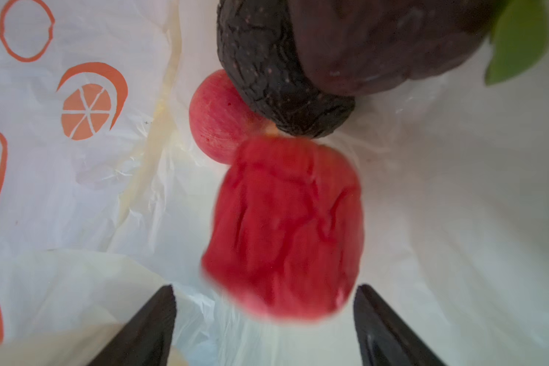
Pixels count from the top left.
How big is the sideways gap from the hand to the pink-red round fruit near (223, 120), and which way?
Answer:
left by 2.2 cm
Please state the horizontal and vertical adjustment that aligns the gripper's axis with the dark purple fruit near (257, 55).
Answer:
left by 0.1 cm and up by 7.7 cm
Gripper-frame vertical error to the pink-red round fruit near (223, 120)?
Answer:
up by 4.0 cm
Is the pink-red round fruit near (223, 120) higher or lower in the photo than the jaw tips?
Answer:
higher
